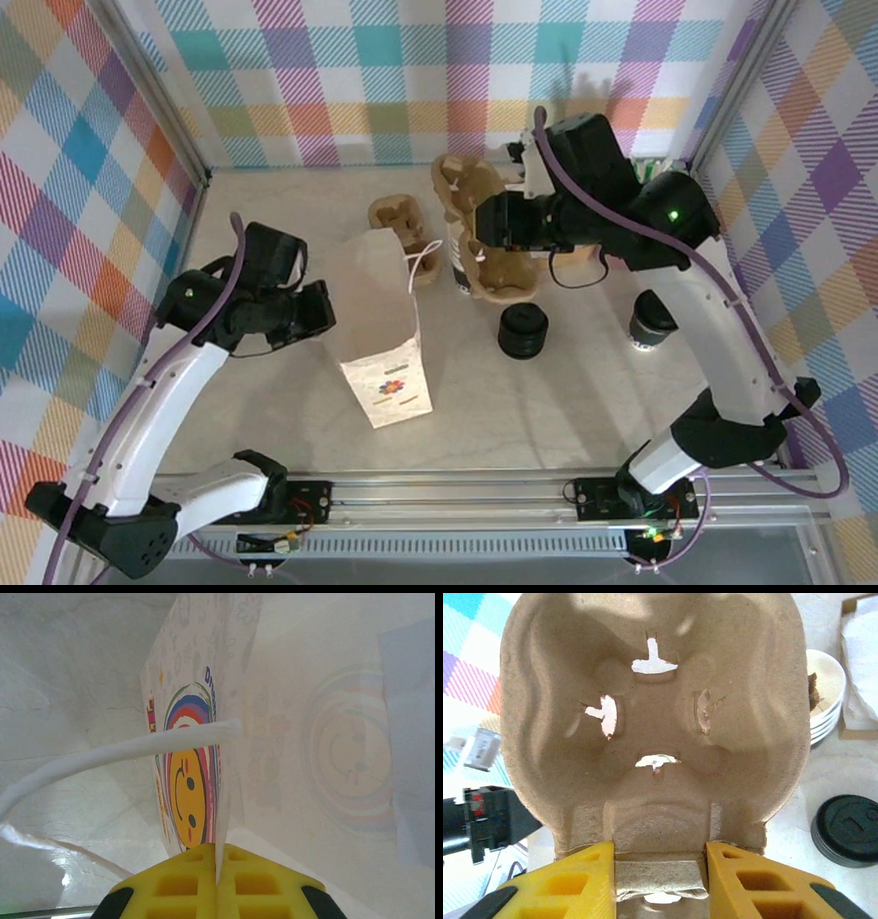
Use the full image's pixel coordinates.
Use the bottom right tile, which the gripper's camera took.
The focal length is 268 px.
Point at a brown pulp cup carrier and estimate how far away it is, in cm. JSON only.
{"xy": [653, 708], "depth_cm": 13.0}
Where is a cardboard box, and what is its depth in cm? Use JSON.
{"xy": [859, 668], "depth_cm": 39.6}
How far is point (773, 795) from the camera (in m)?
0.09
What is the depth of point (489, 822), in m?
0.26
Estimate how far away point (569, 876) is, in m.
0.07
